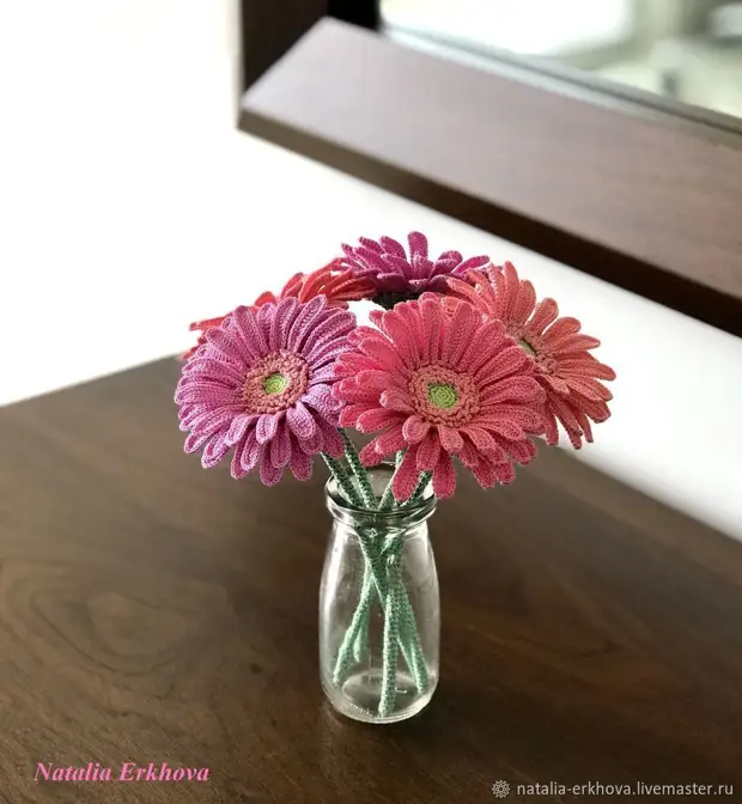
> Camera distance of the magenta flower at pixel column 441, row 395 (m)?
about 0.674 m
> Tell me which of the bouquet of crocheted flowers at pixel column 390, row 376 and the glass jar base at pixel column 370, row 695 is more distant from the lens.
the glass jar base
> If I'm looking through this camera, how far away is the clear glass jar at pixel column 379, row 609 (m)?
about 0.811 m
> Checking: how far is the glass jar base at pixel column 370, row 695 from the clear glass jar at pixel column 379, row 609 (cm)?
about 4.3 cm
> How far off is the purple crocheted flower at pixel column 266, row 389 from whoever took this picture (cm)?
about 69.8 cm
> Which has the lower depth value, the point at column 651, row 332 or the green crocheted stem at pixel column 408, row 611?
the green crocheted stem at pixel column 408, row 611
